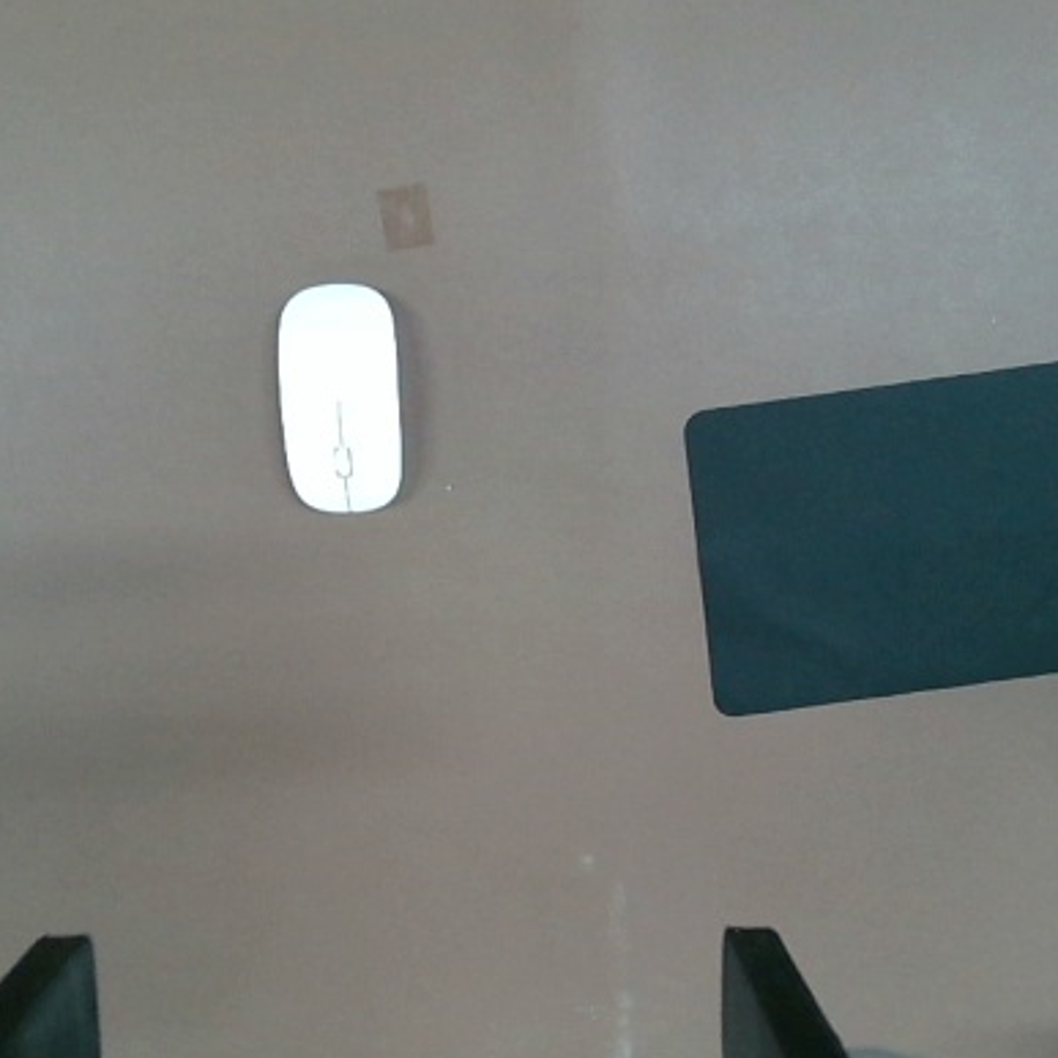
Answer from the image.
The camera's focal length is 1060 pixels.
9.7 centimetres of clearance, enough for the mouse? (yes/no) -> yes
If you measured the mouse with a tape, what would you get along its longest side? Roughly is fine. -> approx. 11 centimetres
